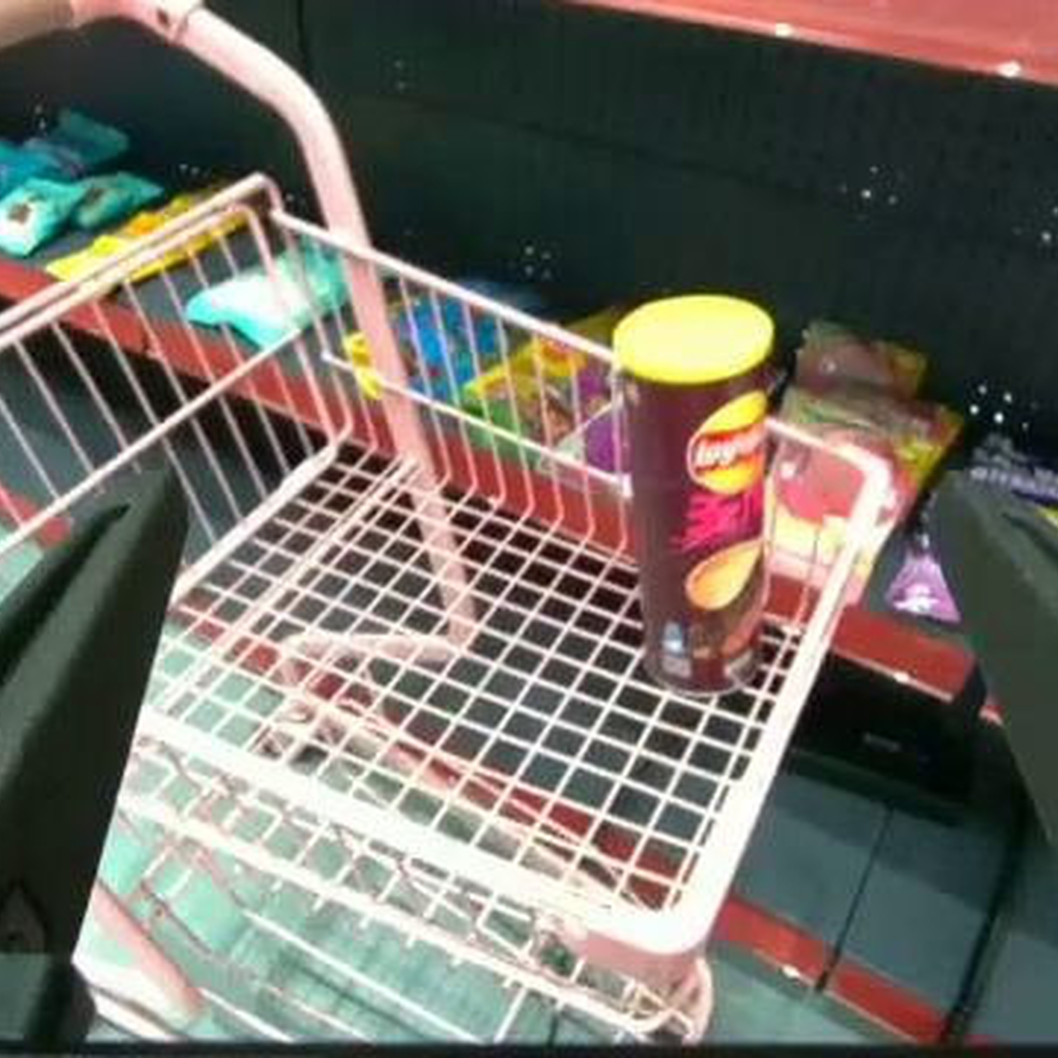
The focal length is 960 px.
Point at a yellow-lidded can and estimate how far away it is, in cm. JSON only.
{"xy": [692, 342], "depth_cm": 42.0}
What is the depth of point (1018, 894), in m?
0.95
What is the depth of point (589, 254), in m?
0.99
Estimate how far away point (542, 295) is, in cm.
104.0
